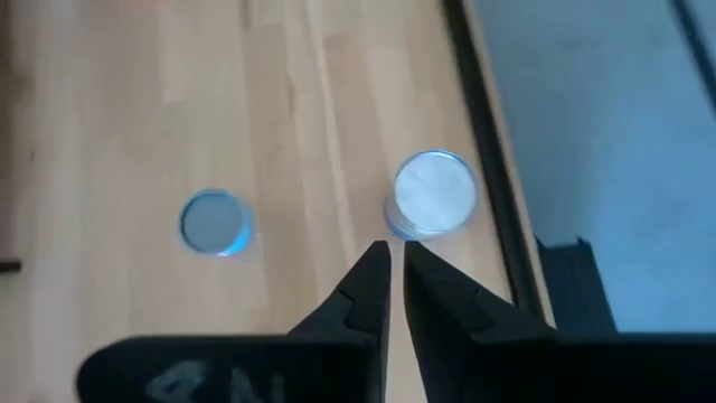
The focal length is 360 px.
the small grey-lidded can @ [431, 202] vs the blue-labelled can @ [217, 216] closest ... the small grey-lidded can
